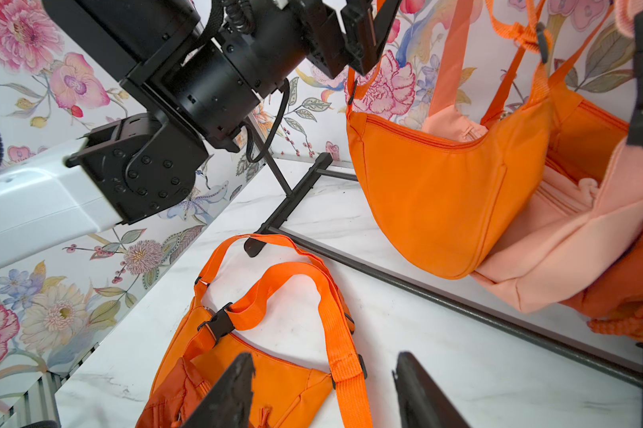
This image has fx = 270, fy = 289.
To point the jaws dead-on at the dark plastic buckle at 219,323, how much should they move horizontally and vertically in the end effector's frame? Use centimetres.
17.6 centimetres to the left / 25.8 centimetres down.
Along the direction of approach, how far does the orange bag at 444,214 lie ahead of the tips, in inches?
8.7 inches.
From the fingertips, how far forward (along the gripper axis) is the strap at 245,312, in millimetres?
261 millimetres.
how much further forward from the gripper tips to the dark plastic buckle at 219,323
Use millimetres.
259 millimetres.
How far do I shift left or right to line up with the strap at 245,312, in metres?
0.129 metres to the left.
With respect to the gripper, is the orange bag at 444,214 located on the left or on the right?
Right.
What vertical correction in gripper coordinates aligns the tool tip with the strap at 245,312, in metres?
0.235 metres down.
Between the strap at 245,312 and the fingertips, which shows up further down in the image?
The fingertips.
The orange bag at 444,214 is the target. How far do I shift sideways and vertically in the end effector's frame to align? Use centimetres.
14.0 centimetres to the right / 4.9 centimetres down.
